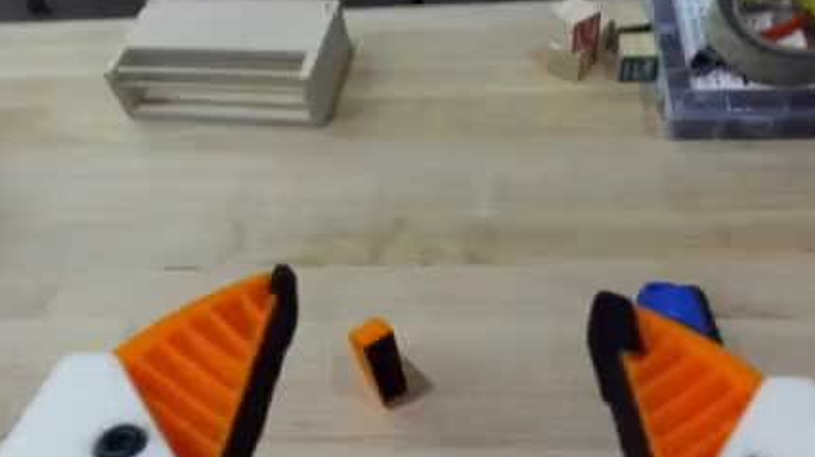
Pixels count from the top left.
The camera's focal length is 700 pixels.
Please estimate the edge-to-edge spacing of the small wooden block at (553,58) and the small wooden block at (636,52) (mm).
22

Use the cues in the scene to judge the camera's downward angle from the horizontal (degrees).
52

